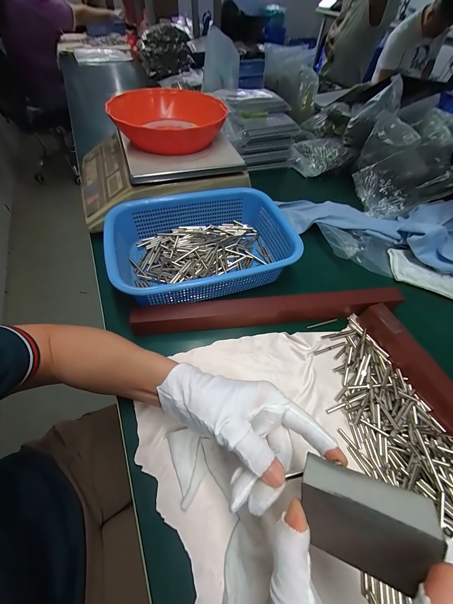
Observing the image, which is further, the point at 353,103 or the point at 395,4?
the point at 395,4

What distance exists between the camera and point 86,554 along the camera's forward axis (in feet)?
1.066

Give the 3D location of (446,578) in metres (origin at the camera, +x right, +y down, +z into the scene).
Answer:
(0.097, 0.122, 0.100)

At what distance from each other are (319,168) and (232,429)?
654 mm

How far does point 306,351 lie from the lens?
0.319 m

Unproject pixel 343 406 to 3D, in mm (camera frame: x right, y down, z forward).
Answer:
(144, 128, 277)

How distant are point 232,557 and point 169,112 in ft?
2.242

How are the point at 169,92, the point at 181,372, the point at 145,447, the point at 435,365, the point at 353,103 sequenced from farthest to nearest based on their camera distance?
1. the point at 353,103
2. the point at 169,92
3. the point at 435,365
4. the point at 145,447
5. the point at 181,372

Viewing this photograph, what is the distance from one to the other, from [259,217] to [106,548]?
1.972 feet

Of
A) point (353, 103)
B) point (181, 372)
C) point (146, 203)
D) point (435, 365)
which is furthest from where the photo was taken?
point (353, 103)

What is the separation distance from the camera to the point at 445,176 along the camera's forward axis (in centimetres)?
46.8

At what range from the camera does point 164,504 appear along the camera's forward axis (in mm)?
221

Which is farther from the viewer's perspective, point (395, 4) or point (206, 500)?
point (395, 4)

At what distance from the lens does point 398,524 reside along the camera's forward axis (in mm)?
120

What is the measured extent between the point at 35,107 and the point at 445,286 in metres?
2.096

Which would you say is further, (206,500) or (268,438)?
(206,500)

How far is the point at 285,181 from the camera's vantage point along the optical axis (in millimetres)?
619

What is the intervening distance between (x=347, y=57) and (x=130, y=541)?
1.740m

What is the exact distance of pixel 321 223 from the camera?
450mm

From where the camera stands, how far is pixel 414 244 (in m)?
0.408

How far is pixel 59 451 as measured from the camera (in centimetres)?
37.9

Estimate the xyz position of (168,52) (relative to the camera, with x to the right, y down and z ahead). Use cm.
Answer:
(-22.4, -96.9, 87.5)

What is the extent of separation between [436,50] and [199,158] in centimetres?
248.0
